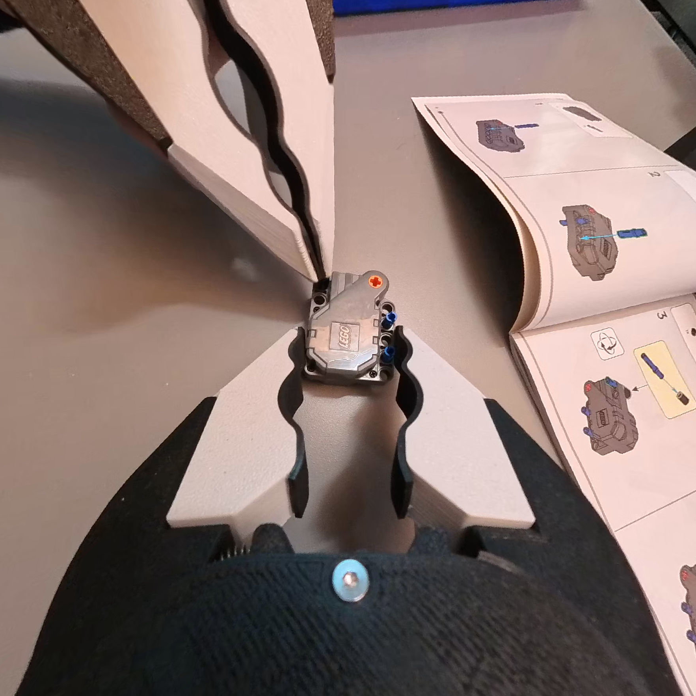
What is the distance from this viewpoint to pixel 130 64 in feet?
0.29

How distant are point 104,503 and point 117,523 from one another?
0.09 m

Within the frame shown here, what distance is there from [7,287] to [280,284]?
0.393 feet

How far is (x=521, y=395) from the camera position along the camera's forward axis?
0.529ft

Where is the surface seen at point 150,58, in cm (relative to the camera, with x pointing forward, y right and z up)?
(9.0, -5.3, 7.8)

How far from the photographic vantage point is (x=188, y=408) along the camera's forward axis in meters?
0.14

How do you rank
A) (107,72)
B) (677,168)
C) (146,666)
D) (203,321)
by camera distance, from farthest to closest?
(677,168) → (203,321) → (107,72) → (146,666)

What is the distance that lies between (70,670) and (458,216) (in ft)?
0.73

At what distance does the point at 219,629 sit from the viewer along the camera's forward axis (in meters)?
0.04

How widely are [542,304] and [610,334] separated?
0.214 ft

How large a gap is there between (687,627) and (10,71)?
436 millimetres

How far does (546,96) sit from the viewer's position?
23.8 centimetres

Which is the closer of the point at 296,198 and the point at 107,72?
the point at 107,72

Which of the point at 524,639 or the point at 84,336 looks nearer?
the point at 524,639

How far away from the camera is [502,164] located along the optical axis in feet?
0.58

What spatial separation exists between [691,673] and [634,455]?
8.7cm

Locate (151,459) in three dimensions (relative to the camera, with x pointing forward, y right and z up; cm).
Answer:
(7.3, -4.5, -2.6)

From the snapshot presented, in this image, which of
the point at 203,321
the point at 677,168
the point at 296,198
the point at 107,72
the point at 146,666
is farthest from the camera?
the point at 677,168

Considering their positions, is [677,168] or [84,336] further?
[677,168]

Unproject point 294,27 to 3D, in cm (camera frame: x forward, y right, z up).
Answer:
(10.2, -1.6, 9.8)

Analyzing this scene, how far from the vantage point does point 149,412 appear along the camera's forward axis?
13.6 cm

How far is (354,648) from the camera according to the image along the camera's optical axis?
0.04 m

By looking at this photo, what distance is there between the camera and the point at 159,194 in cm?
17.1
